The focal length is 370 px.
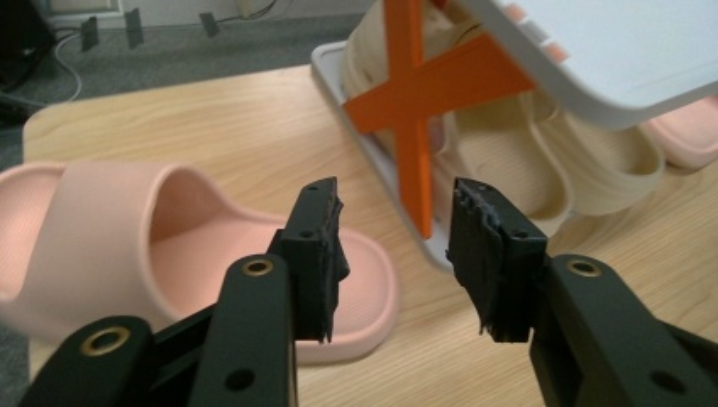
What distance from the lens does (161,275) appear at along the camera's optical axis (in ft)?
0.69

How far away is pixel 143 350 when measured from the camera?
0.184 feet

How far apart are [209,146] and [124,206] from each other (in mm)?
128

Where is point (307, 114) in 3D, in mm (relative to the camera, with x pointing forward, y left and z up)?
(335, 47, 81)

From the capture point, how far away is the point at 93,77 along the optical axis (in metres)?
1.14

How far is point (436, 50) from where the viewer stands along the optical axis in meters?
0.22

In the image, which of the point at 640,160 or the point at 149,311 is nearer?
the point at 149,311

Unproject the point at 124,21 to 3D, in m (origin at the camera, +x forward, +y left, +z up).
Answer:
(1.293, 0.833, 0.647)

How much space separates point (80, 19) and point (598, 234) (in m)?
1.65

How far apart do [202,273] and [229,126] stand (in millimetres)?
144

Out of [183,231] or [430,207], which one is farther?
[430,207]

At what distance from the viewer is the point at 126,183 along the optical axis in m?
0.19

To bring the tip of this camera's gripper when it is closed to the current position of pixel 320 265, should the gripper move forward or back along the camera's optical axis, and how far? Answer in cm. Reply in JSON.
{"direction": "back", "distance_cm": 3.5}

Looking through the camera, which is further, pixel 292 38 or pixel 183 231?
pixel 292 38

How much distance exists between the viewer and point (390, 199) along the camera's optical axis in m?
0.30

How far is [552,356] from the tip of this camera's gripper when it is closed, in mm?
56

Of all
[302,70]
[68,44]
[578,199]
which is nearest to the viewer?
[578,199]

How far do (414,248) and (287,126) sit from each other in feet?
0.50

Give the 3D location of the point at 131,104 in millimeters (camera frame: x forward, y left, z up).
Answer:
(307, 192, 84)

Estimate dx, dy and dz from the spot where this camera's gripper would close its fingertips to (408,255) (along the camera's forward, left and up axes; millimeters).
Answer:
(165, -28, -31)

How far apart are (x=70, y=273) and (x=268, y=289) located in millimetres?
168

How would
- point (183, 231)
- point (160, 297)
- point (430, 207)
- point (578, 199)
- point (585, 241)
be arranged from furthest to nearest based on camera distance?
point (585, 241) > point (578, 199) > point (430, 207) > point (183, 231) > point (160, 297)

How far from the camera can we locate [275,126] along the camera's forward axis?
0.32m

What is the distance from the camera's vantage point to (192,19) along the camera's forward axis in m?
1.35

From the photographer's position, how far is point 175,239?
22.2 centimetres

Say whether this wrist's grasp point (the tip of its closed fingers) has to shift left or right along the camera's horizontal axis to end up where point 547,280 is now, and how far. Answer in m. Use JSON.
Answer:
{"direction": "right", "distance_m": 0.028}

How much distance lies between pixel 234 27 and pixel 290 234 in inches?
60.18
